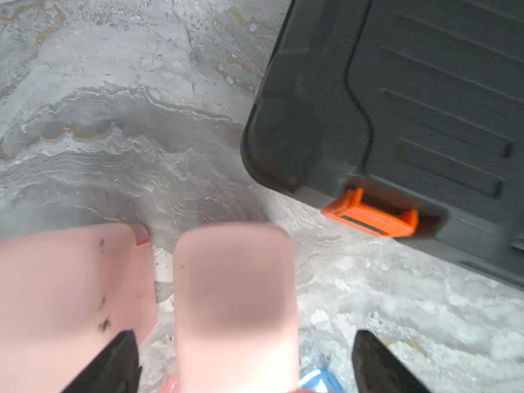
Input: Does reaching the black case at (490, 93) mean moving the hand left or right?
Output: right
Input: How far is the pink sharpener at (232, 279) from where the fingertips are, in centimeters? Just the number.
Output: 3.1
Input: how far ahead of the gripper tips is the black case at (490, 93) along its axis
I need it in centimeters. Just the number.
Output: 7.0
